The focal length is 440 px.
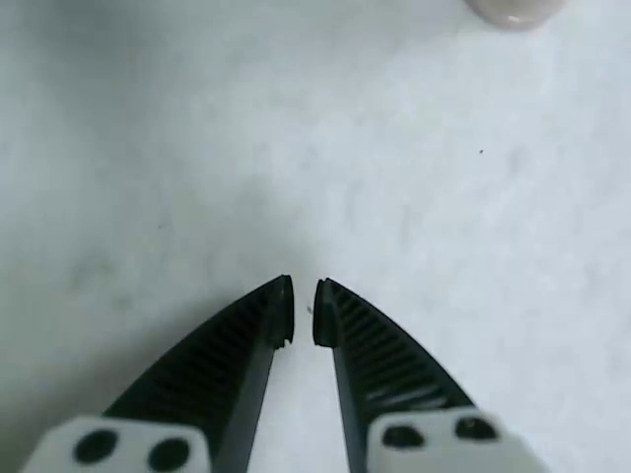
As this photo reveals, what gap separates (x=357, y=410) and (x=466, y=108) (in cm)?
12.2

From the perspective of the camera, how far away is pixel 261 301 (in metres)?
0.12

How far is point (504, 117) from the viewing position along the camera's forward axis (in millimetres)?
167

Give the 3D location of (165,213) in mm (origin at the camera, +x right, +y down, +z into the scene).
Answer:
(-52, -8, 146)

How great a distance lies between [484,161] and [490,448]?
0.12 metres

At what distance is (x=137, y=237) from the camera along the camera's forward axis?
144mm

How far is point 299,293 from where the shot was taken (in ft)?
0.49

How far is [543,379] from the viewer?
6.51 inches

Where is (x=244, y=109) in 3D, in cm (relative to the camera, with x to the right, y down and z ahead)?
(-2.8, -4.4, 15.3)

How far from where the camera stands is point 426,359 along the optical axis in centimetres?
10.2

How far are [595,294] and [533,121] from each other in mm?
70

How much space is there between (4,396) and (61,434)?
8.1 centimetres

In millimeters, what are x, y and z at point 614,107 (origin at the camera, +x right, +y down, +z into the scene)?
(114, -51, 175)

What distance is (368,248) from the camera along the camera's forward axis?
15.6 centimetres

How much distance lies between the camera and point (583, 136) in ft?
0.56

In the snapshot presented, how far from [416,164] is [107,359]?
0.12 metres

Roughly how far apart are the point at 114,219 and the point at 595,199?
0.17 meters

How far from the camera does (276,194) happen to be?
15.2 cm
